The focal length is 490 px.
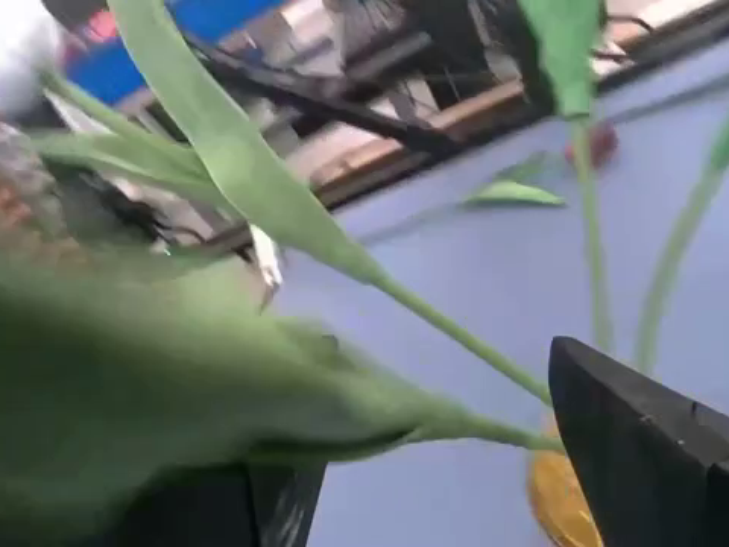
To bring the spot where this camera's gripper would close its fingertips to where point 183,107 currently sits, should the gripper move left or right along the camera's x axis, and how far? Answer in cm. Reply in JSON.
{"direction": "left", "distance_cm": 6.5}

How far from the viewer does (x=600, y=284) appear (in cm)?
33.4

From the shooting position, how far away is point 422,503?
0.935 feet

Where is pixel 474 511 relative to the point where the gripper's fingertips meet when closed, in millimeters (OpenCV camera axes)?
(42, 112, 158)

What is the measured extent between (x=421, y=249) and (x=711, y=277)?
0.250m

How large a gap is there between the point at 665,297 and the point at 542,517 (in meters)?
0.193

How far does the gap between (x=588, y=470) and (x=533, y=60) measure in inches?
21.20

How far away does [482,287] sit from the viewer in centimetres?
39.6

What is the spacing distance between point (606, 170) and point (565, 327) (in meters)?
0.183

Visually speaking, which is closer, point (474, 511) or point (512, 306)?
point (474, 511)

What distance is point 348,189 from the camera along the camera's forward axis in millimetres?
647

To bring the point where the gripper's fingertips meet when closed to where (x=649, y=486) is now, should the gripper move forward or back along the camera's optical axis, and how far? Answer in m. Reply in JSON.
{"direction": "back", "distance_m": 0.041}

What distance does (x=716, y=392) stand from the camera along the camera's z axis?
242 millimetres

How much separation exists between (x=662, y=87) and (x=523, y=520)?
0.449 meters

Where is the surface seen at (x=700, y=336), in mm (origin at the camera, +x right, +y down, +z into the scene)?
(195, 37, 269)

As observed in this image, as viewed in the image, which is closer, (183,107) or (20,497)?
(20,497)

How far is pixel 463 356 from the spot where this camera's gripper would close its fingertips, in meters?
0.254

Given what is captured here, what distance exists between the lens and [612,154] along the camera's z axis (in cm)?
43.6

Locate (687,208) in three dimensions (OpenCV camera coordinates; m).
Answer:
(0.238, -0.048, 0.343)

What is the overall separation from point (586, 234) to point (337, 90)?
0.606 meters

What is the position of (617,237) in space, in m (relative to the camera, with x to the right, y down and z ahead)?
(0.192, -0.027, 0.358)

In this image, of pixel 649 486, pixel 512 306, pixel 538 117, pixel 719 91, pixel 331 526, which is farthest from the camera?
pixel 538 117

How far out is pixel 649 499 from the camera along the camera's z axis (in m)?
0.067

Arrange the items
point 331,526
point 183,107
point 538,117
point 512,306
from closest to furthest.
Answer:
point 183,107, point 331,526, point 512,306, point 538,117

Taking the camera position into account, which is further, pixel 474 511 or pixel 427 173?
pixel 427 173

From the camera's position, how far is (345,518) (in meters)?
0.305

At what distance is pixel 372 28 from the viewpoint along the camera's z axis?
91.6 cm
